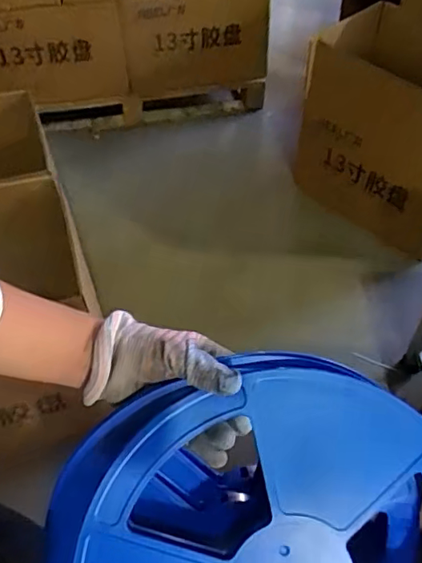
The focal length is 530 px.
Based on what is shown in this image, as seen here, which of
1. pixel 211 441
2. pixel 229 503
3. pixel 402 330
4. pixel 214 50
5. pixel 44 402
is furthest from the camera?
pixel 214 50

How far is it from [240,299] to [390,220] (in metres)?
0.538

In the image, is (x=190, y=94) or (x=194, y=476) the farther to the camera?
(x=190, y=94)

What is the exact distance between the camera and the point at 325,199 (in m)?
1.796

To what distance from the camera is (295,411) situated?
0.410 metres

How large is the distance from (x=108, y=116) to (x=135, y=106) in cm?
14.1

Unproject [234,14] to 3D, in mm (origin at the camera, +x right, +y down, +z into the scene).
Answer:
(87, -944, 1989)

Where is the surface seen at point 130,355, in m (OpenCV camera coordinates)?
(-0.061, 0.059, 0.412)

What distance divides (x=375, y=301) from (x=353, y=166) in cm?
43.9

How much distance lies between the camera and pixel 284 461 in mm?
404

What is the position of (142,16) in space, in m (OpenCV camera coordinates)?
(-0.240, -0.930, 1.985)

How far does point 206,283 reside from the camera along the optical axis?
1.813 metres

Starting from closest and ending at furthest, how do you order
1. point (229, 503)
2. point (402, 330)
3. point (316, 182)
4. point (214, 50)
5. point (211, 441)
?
point (211, 441), point (229, 503), point (402, 330), point (316, 182), point (214, 50)

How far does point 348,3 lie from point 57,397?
6.872 ft

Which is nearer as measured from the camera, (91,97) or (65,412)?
(65,412)

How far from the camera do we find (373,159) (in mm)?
1667

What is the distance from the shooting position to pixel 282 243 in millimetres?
1781

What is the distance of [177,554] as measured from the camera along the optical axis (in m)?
0.389

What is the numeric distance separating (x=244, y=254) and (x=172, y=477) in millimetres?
1387

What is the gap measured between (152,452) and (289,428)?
0.355 ft

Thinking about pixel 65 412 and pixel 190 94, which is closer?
pixel 65 412

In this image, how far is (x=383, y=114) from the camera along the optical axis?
1561 mm

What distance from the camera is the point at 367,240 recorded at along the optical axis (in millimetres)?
1704
